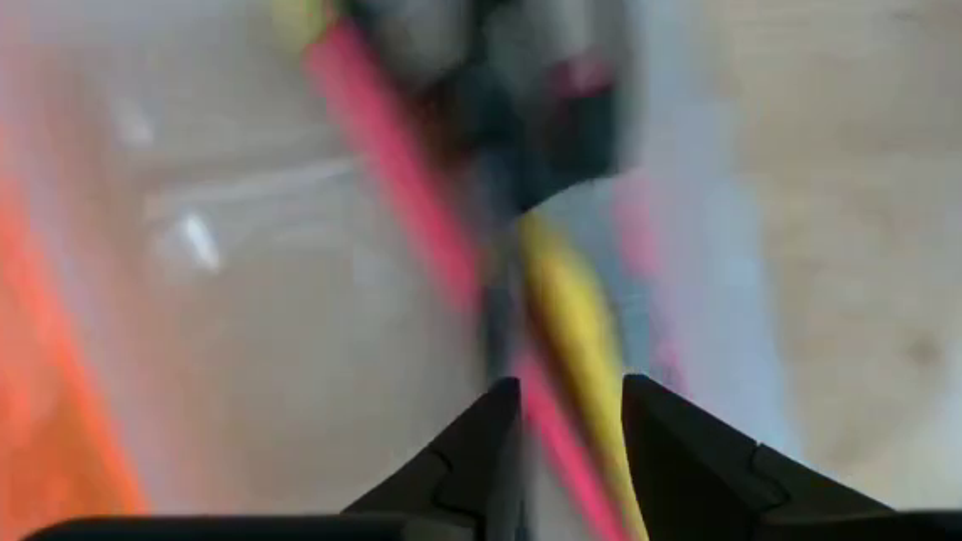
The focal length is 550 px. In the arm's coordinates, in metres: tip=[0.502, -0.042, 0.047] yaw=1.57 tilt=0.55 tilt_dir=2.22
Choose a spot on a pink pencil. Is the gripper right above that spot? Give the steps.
Pink pencil: at (348, 79)
Spot straight below the gripper: (497, 367)
Gap right in the image ~ -0.036 m
Gap up in the image ~ 0.070 m
Image right, in the arm's axes = (cos(yaw), sin(yaw)) = (cos(1.57), sin(1.57)) = (0.001, 1.000)
Image up, in the arm's axes = (-sin(yaw), cos(yaw)) = (-1.000, 0.001)
Move = gap right * image right + gap up * image up = -0.036 * (0.001, 1.000) + 0.070 * (-1.000, 0.001) = (-0.070, -0.036) m
New position = tip + move = (0.502, -0.042) + (-0.070, -0.036) = (0.432, -0.078) m
Distance to move = sqrt((-0.070)**2 + (-0.036)**2) = 0.079 m
Lined up (within 0.02 m)? 0.079 >= 0.02, so no
